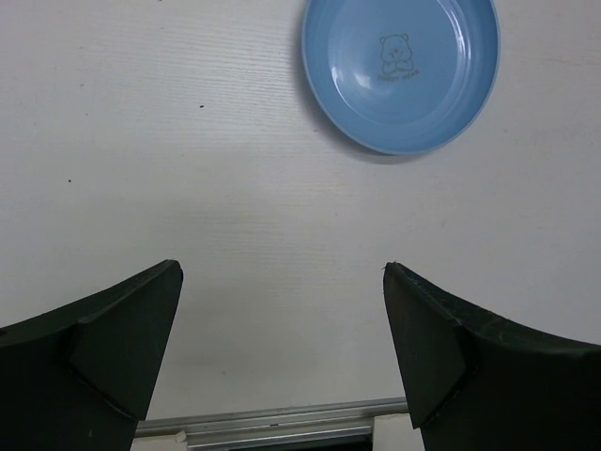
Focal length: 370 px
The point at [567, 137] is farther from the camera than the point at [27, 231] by 8.6cm.
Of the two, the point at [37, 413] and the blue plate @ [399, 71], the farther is the blue plate @ [399, 71].
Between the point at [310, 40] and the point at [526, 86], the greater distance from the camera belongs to the point at [526, 86].
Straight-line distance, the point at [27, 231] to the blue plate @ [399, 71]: 38.2cm.
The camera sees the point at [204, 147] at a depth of 34.5cm.
